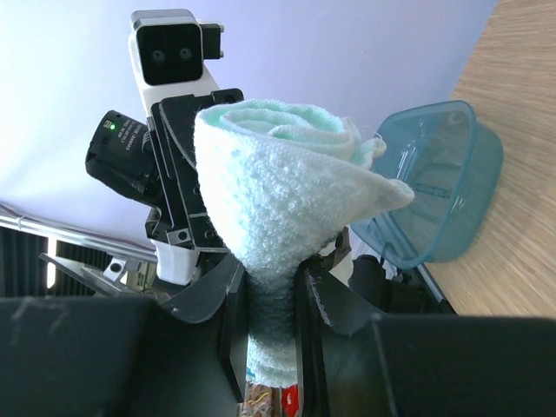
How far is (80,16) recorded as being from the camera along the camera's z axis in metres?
0.635

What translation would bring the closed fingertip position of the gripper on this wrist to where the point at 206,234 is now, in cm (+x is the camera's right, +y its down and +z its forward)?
(-4.5, -0.1, 7.3)

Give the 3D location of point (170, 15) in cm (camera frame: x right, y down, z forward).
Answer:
(-7.1, -12.5, 21.9)

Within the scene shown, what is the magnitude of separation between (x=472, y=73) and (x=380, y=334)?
67.9 centimetres

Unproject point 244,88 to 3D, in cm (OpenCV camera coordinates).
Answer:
(-7.1, -24.4, 69.0)

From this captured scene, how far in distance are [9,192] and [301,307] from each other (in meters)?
0.989

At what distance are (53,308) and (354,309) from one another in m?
0.060

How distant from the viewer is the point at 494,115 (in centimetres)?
49.5

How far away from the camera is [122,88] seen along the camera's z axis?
69.8cm

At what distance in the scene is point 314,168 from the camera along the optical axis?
9.8 centimetres

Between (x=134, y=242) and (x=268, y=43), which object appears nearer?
(x=268, y=43)

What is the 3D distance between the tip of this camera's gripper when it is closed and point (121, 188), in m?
0.208

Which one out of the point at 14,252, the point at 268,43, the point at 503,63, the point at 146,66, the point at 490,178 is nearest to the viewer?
the point at 146,66

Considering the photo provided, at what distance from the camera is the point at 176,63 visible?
0.232 metres

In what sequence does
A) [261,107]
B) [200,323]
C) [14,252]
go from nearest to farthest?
1. [200,323]
2. [261,107]
3. [14,252]

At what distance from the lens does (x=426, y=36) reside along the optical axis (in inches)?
25.12

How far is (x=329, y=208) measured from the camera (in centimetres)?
10.3

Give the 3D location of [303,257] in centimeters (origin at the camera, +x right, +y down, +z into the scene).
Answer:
(0.8, 1.6, 11.1)

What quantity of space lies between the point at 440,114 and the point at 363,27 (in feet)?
0.792

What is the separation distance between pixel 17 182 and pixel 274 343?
3.074 feet

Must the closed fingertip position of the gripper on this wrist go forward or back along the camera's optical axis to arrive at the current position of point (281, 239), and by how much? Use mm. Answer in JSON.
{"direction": "back", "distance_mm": 44}

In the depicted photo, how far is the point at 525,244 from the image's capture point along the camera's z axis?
385 millimetres

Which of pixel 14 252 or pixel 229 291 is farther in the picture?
pixel 14 252

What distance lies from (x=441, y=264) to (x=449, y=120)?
0.755 ft

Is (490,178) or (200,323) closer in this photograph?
(200,323)

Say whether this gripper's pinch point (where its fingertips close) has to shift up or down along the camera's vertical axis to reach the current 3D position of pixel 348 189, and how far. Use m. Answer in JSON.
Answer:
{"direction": "up", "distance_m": 0.023}

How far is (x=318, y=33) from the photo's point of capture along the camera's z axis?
640mm
